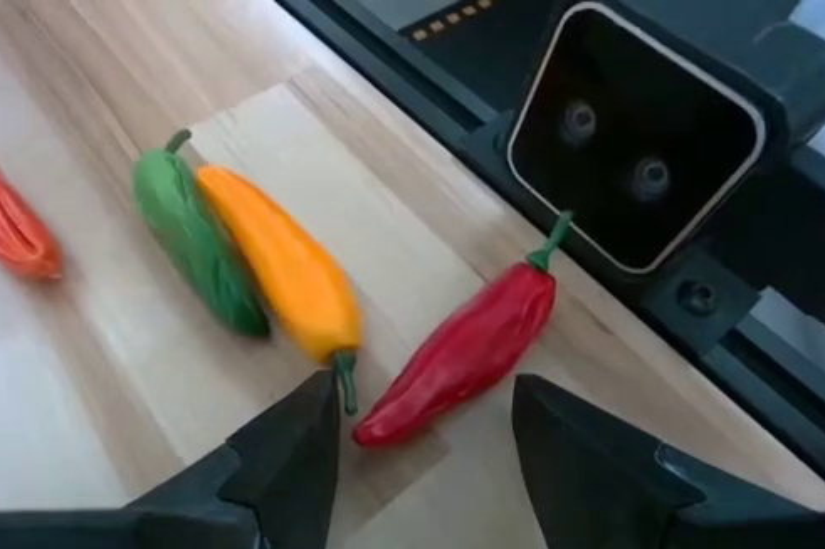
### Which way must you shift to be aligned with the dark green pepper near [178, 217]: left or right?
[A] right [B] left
B

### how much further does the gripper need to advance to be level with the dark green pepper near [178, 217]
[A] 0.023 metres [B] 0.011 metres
A

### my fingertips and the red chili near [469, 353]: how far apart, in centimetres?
1.3 centimetres

